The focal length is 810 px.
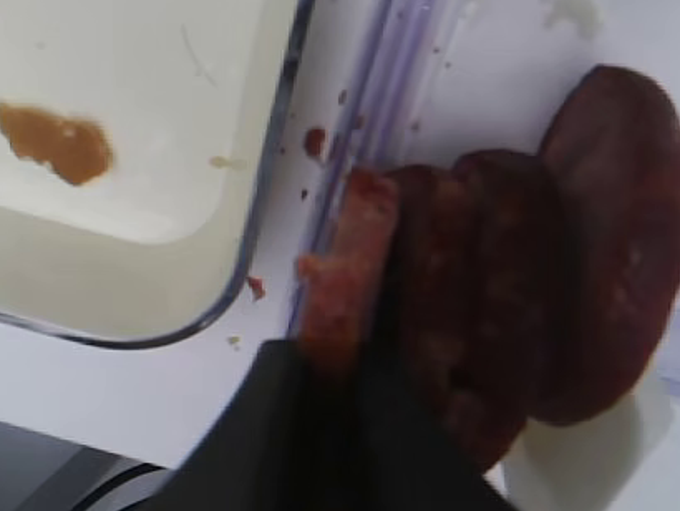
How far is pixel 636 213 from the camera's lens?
0.383 feet

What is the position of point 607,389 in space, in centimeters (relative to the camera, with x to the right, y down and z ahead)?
(3.9, 1.9, 12.3)

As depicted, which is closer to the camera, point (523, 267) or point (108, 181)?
point (523, 267)

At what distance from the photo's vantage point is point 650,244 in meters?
0.116

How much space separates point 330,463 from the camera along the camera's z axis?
10.8cm

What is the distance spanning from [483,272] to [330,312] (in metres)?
0.028

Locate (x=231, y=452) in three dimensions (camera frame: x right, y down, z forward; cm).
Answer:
(-1.2, 2.1, 8.9)

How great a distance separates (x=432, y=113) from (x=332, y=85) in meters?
0.021

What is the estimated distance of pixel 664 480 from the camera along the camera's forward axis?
209mm

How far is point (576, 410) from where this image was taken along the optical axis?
127mm

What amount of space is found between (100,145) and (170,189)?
0.057ft

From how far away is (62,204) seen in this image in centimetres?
17.9

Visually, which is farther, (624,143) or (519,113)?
(519,113)

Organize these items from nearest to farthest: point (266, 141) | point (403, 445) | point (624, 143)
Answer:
point (403, 445) → point (624, 143) → point (266, 141)

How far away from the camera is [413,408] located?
9.8cm

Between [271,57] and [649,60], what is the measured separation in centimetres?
7.2

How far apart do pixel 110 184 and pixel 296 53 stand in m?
0.063

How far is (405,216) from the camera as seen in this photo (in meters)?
0.130

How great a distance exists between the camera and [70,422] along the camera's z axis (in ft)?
0.721

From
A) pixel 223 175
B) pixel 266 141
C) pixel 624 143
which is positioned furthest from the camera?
pixel 223 175

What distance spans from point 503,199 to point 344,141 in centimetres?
5.0

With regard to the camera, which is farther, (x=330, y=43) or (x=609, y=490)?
(x=330, y=43)

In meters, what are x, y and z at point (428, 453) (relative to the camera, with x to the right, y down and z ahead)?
(0.009, 0.021, 0.088)
